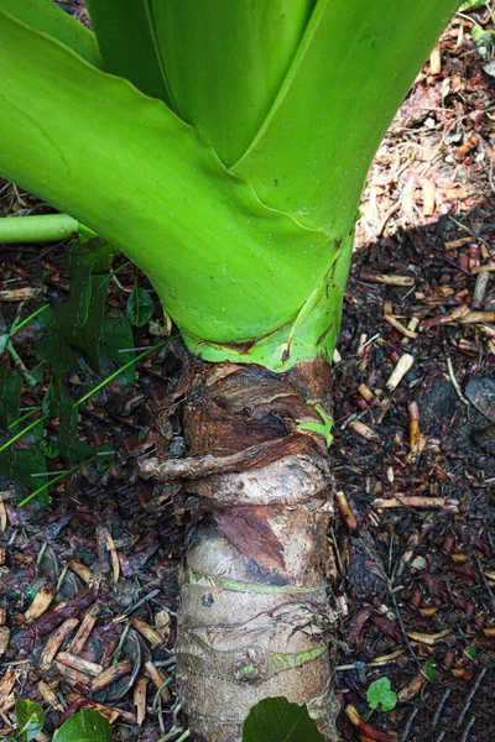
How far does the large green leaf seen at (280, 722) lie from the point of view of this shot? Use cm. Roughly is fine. 66 cm
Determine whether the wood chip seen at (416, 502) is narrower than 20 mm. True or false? true
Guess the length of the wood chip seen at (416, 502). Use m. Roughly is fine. 0.07 m
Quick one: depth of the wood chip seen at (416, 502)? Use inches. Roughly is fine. 37 in
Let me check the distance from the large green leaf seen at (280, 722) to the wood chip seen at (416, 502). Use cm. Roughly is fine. 32 cm
